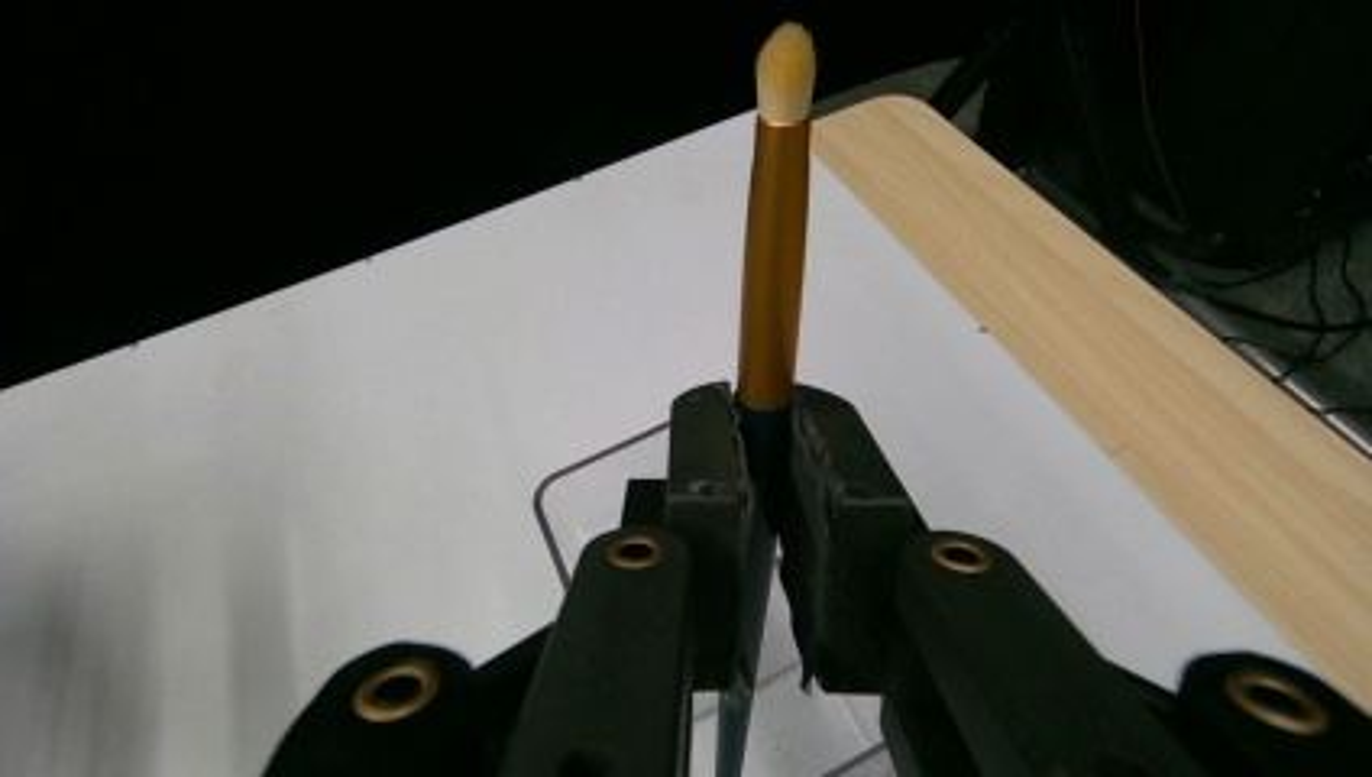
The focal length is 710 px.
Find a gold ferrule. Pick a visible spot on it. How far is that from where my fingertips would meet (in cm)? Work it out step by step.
Where the fingertips would meet: at (740, 430), depth: about 11.2 cm
Gold ferrule: at (778, 195), depth: about 8.2 cm
Ahead = object depth - fingertip depth = 8.2 - 11.2 = -3.0 cm
Right of the fingertips: about 0.2 cm
Down from the fingertips: about -2.9 cm
Total distance = sqrt(ahead^2 + right^2 + down^2) = sqrt((-3.0)^2 + 0.2^2 + (-2.9)^2) = 4.2 cm
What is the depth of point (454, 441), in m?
0.308
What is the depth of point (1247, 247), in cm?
119.3
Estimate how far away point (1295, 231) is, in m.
1.163
